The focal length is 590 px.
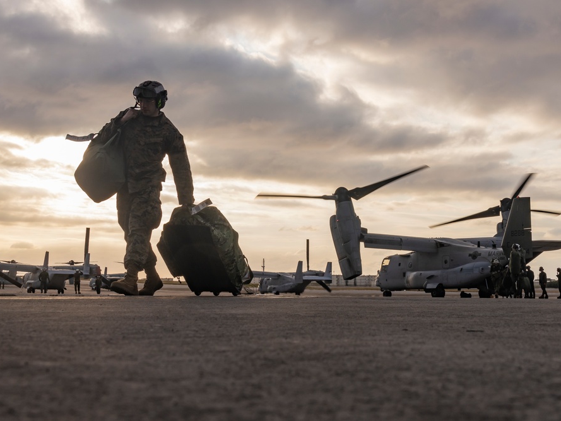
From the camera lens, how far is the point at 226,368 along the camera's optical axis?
1.94 meters

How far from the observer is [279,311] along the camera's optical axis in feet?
17.8

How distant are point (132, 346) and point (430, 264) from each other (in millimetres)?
21723

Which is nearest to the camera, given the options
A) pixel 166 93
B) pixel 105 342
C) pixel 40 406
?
pixel 40 406

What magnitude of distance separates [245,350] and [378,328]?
4.78 feet

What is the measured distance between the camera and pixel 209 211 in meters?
11.2

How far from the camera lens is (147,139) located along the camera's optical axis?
32.3 feet

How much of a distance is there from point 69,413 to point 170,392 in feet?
0.96

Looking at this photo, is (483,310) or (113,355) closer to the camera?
(113,355)

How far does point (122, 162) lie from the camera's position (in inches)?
378

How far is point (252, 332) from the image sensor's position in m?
3.29

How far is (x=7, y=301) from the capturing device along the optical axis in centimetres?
676

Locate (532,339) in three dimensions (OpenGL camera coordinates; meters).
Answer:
(1.34, -0.68, -3.13)

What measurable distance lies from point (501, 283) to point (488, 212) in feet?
29.4

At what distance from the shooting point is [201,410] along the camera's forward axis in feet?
4.32

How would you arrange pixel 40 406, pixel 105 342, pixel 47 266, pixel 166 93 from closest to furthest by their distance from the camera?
pixel 40 406
pixel 105 342
pixel 166 93
pixel 47 266

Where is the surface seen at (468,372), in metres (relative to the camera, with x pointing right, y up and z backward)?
(0.61, -0.52, -1.91)

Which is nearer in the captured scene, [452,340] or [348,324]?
[452,340]

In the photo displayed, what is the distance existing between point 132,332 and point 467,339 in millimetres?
1785

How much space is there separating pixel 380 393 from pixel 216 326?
7.56 ft

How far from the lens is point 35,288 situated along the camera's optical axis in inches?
1608

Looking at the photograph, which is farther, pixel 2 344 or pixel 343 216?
pixel 343 216

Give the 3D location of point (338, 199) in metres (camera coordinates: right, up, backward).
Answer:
(2.19, 0.40, -22.33)
